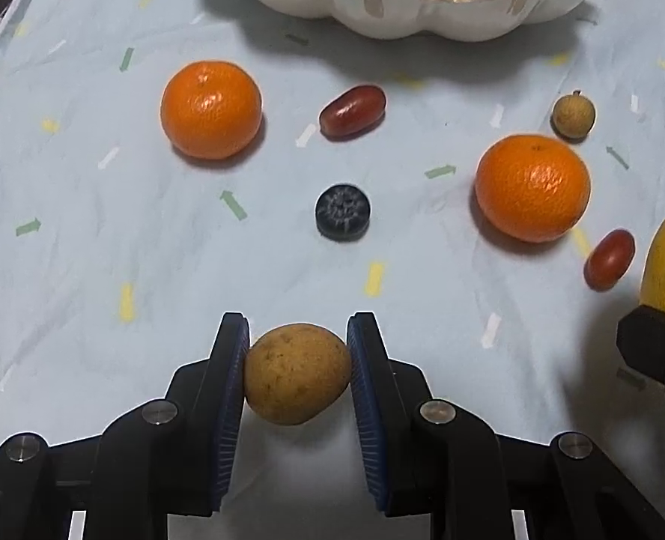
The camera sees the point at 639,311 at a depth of 10.4 cm.
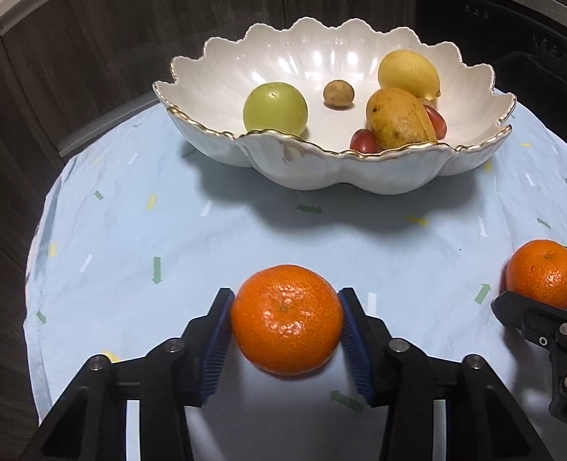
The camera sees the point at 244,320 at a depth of 9.5 cm.
